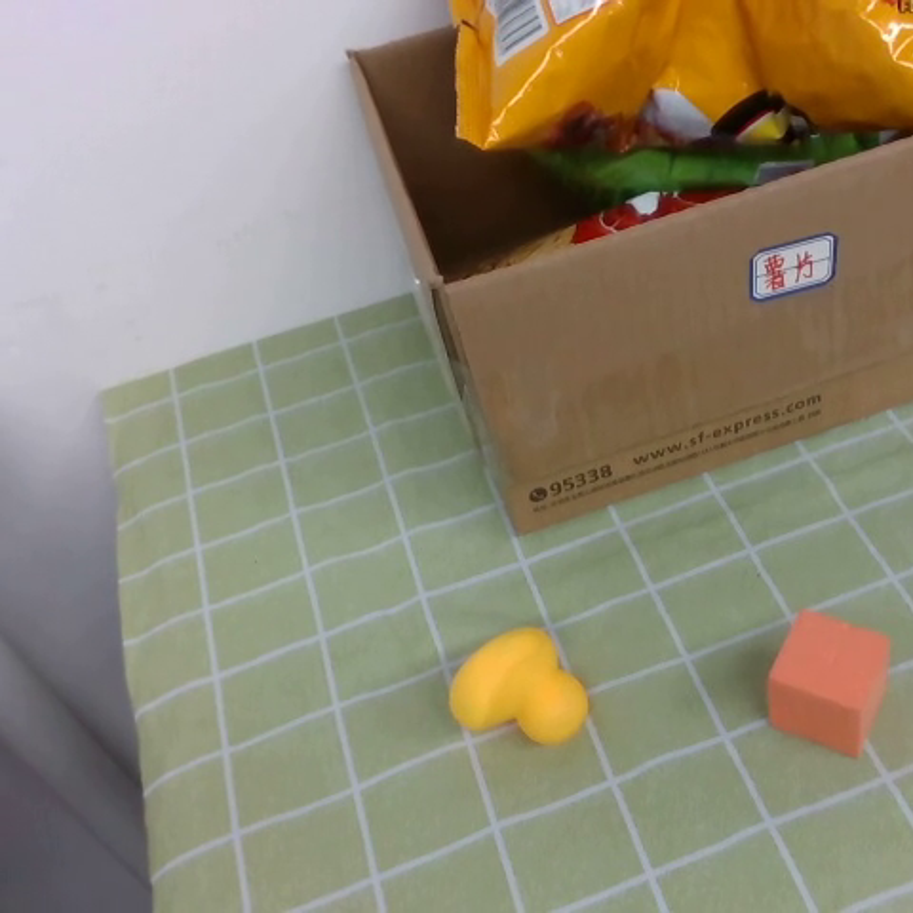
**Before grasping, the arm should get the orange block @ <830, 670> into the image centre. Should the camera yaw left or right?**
right

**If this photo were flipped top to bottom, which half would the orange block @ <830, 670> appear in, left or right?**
right

